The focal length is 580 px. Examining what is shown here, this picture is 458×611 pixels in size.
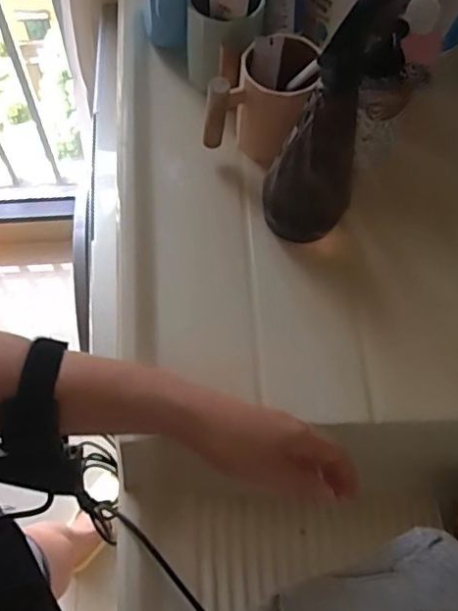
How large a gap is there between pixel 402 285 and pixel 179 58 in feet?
1.20

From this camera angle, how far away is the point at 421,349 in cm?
57.7

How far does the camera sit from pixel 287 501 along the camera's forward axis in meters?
0.57

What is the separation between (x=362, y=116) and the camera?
55.1cm

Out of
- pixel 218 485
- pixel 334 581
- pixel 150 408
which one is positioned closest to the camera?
pixel 150 408

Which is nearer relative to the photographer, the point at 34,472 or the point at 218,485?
the point at 34,472

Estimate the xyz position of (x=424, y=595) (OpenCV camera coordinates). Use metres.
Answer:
(0.125, 0.187, 0.393)

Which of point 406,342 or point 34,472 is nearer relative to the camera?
point 34,472

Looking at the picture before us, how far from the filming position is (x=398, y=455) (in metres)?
0.57

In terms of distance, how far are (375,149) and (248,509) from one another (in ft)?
1.22

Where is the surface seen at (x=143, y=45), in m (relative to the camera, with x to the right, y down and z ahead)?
(-0.105, -0.317, 0.690)

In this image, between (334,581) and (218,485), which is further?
(218,485)

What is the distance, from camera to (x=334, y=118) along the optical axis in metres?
0.46

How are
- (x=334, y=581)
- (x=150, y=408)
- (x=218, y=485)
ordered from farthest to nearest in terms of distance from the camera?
(x=218, y=485), (x=334, y=581), (x=150, y=408)

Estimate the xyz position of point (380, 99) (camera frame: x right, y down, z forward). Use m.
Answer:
(0.136, -0.188, 0.532)

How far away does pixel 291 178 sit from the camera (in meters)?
0.52

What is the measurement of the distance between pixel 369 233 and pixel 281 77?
18.3cm

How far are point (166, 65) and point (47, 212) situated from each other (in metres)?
0.91

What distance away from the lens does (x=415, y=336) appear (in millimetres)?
581

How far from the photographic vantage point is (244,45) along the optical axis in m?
0.57

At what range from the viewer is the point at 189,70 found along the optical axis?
0.65 metres

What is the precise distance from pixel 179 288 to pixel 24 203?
101.5 cm

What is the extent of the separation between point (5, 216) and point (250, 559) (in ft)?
4.01
